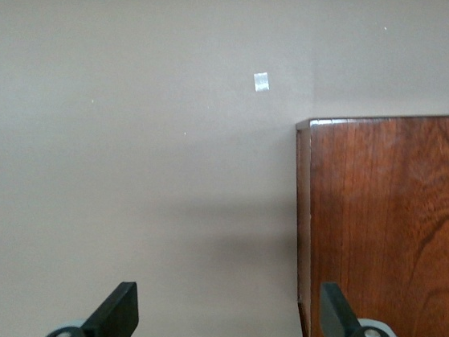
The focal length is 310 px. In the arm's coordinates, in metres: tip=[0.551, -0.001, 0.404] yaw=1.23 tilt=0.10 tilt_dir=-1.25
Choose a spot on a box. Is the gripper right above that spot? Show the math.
Box: pixel (406, 232)
Where the gripper would land: (260, 173)
Error right in the picture ≈ 0.179 m
Error up in the picture ≈ -0.040 m
Picture right, in the arm's axes = (cos(yaw), sin(yaw)) = (cos(1.23), sin(1.23)) = (0.334, 0.942)
Picture up, in the arm's axes = (-sin(yaw), cos(yaw)) = (-0.942, 0.334)
Move = error right × picture right + error up × picture up = 0.179 × (0.334, 0.942) + (-0.040) × (-0.942, 0.334) = (0.097, 0.155) m
New position = tip + move = (0.551, -0.001) + (0.097, 0.155) = (0.648, 0.154) m
Length of the move = √(0.097² + 0.155²) = 0.183 m
Lined up (within 0.02 m)? 0.183 ≥ 0.02, so no
